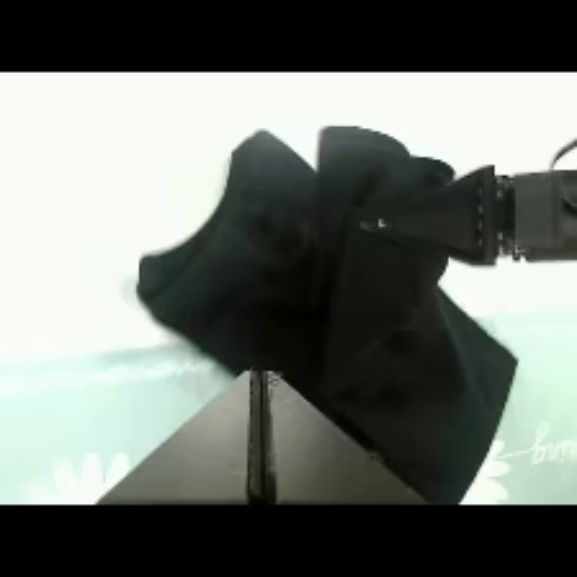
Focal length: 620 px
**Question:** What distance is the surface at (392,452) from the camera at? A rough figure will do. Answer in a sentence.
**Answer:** I'd estimate 20 inches.

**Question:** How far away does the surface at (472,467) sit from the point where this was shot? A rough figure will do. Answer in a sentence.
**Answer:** The camera is 21 inches from the surface at (472,467).

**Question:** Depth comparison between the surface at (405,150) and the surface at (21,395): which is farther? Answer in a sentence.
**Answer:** The surface at (405,150) sits farther back.

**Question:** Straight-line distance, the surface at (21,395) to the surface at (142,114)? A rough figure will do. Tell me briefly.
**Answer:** Roughly 9 inches in a straight line.

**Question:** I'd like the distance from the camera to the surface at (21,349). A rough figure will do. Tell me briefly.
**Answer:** 16 inches.

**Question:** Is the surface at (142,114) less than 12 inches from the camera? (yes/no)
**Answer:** No.

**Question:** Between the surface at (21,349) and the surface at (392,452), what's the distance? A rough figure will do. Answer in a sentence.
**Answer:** It's about 12 inches.

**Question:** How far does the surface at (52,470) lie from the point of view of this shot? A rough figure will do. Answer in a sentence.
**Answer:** The depth is 16 inches.

